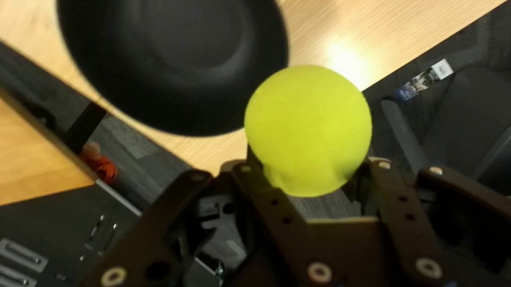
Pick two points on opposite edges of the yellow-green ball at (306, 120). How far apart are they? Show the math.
True span ≈ 5.8 cm
Edges: (279, 71), (342, 186)
Span in the image = √((342 − 279)² + (186 − 71)²) = 131 px
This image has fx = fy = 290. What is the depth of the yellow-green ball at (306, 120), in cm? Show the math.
Depth = focal length × true span ÷ span in the image = 290 × 5.8 ÷ 131 = 12.8 cm
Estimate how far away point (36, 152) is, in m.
0.598
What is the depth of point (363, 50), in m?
0.277
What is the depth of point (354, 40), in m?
0.273
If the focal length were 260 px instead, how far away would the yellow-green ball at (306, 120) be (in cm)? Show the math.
Depth = focal length × true span ÷ span in the image = 260 × 5.8 ÷ 131 = 11.5 cm
